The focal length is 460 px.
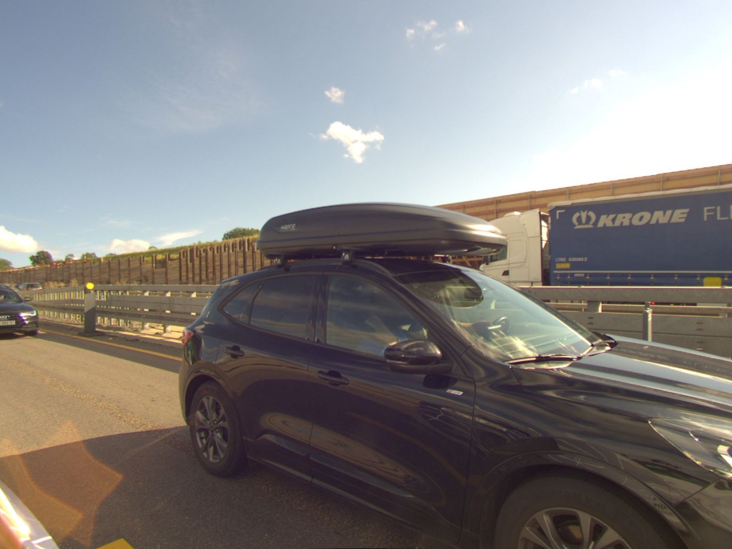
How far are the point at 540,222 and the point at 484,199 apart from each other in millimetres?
7801

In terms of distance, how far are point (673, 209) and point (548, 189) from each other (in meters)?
8.29

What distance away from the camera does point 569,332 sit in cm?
322

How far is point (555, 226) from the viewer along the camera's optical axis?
15675 millimetres

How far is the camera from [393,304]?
12.4 ft

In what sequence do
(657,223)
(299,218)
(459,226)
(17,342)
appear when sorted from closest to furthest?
(299,218), (17,342), (657,223), (459,226)

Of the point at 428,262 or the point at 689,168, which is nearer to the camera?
the point at 428,262

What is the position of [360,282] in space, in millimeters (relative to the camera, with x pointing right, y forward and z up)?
(-31, 2685, -45)

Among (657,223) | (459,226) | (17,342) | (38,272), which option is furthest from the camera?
(38,272)

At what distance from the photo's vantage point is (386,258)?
339 cm

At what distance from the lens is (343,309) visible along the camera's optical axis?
3.18m

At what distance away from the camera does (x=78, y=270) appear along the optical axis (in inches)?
2526

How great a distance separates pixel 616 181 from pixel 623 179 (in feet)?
0.90

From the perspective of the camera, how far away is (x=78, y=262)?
64.8 m

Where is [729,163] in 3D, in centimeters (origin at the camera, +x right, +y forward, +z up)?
(1363, 1704, 403)

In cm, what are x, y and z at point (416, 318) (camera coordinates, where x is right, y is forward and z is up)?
(43, 382, -36)

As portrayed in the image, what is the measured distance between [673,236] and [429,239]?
1350cm

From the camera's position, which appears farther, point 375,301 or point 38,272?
point 38,272

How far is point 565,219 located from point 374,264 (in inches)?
556

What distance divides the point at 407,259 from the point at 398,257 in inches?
13.3

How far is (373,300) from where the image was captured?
8.68ft

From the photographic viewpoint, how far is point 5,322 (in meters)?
12.5

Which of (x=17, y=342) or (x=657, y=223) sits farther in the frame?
(x=657, y=223)
